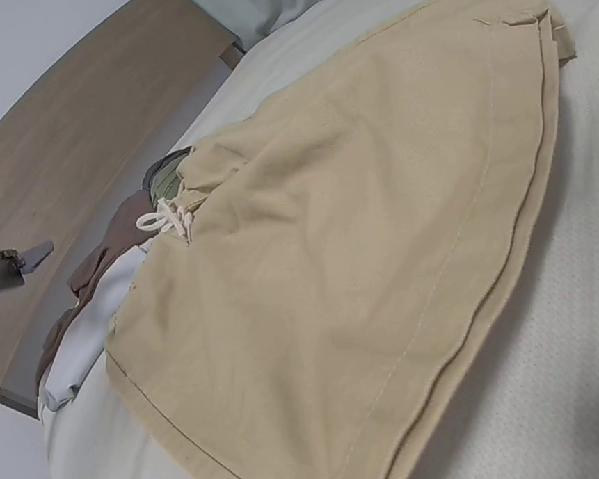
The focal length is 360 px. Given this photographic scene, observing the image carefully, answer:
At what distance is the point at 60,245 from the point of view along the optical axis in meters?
0.935

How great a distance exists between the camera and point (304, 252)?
184 mm

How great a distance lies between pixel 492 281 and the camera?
95mm

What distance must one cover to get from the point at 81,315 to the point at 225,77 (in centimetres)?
115.0

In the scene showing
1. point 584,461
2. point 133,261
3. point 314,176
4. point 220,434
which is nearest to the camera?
point 584,461

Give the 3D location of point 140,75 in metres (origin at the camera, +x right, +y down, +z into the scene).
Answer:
(-0.537, -0.574, 1.190)

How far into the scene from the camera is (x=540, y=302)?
3.70 inches

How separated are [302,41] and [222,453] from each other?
77.7cm

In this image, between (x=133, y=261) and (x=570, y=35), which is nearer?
(x=570, y=35)

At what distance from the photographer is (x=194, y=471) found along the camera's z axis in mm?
157

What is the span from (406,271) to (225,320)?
0.386 ft

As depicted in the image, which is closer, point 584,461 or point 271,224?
point 584,461

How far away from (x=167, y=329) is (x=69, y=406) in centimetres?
34.5

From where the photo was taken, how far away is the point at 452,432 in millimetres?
89

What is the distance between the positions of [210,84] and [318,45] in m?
0.867

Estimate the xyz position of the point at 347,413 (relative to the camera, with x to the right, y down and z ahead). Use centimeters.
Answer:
(1.5, 5.6, 10.7)

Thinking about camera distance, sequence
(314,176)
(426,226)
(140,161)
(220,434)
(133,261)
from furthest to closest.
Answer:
(140,161), (133,261), (314,176), (220,434), (426,226)

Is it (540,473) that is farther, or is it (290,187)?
(290,187)

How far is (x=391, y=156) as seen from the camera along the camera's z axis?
158mm

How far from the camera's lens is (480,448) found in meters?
0.081

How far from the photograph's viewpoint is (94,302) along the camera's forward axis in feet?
1.634

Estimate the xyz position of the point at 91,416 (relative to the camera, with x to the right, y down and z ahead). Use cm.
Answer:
(-24.2, 18.4, 34.7)

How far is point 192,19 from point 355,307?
1556 millimetres
